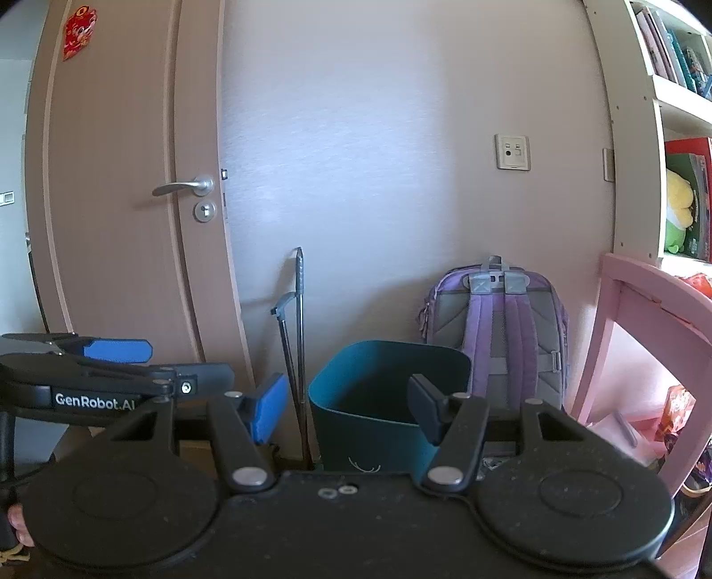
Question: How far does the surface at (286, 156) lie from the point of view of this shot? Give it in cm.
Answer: 75.9 cm

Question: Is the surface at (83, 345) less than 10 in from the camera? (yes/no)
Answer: yes

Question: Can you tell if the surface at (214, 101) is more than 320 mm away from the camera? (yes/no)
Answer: yes

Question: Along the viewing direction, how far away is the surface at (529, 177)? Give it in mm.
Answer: 653 mm

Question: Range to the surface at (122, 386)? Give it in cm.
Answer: 10.0 cm

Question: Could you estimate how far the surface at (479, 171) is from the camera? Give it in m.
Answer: 0.679 m

